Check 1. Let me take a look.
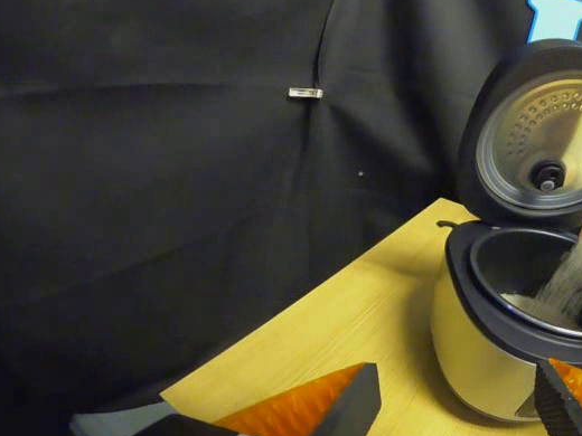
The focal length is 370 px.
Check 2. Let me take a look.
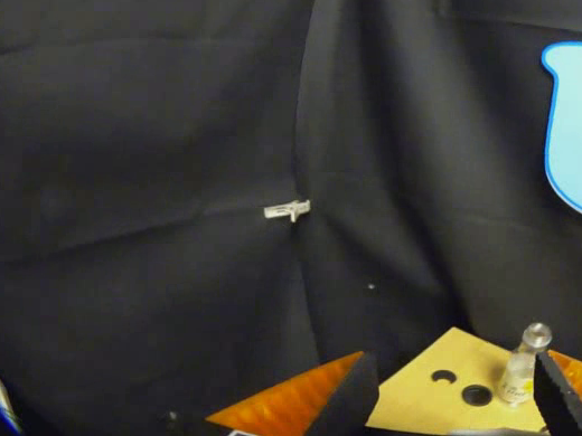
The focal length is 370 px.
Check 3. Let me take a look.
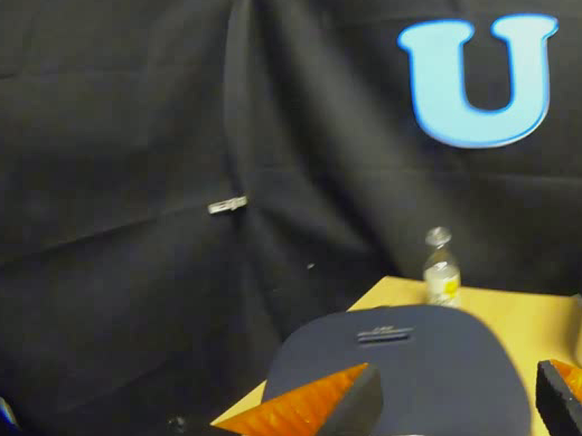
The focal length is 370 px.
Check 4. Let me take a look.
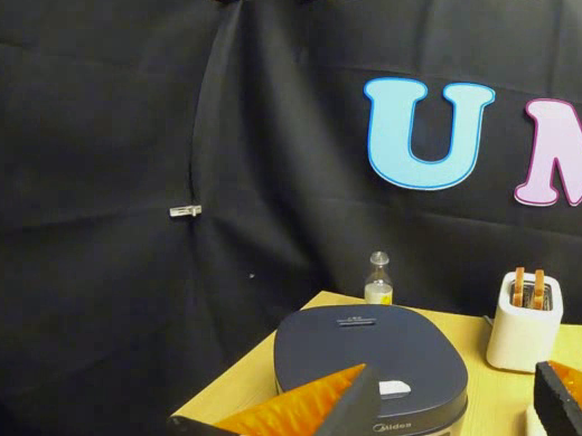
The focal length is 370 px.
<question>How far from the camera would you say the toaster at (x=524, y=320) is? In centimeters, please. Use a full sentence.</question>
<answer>In camera coordinates, the toaster at (x=524, y=320) has a depth of 48.9 cm.</answer>
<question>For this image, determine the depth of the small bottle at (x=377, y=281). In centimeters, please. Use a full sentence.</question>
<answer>From the look of it, the small bottle at (x=377, y=281) is 74.1 cm from the camera.</answer>
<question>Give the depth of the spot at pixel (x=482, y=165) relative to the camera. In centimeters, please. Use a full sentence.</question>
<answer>From the look of it, the spot at pixel (x=482, y=165) is 74.0 cm from the camera.</answer>
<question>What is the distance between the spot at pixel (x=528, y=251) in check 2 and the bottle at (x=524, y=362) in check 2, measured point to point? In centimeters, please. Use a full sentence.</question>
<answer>The real-world distance between the spot at pixel (x=528, y=251) in check 2 and the bottle at (x=524, y=362) in check 2 is approximately 21.5 cm.</answer>
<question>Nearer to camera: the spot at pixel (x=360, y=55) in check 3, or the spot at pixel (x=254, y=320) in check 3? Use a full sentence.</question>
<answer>Of the spot at pixel (x=360, y=55) in check 3 and the spot at pixel (x=254, y=320) in check 3, nearest the camera position is the spot at pixel (x=360, y=55) in check 3.</answer>
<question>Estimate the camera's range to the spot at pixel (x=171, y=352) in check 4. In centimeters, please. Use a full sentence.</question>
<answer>Looking through the camera, the spot at pixel (x=171, y=352) in check 4 is about 97.6 cm away.</answer>
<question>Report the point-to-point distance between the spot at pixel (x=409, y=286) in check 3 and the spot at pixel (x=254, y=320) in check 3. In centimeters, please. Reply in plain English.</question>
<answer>Straight-line distance, the spot at pixel (x=409, y=286) in check 3 to the spot at pixel (x=254, y=320) in check 3: 49.1 cm.</answer>
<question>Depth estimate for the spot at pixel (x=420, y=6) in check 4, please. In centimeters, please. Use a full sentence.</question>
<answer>The image puts the spot at pixel (x=420, y=6) in check 4 at a depth of 73.8 cm.</answer>
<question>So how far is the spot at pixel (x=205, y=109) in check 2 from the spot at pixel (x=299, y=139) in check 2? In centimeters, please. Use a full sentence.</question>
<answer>distance from the spot at pixel (x=205, y=109) in check 2 to the spot at pixel (x=299, y=139) in check 2 is roughly 22.9 cm</answer>
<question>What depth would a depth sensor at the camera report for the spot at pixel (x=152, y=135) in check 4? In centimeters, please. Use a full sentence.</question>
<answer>The distance between the lens and the spot at pixel (x=152, y=135) in check 4 is 90.3 cm.</answer>
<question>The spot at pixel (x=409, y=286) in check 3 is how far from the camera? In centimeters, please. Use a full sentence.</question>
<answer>From the look of it, the spot at pixel (x=409, y=286) in check 3 is 75.5 cm from the camera.</answer>
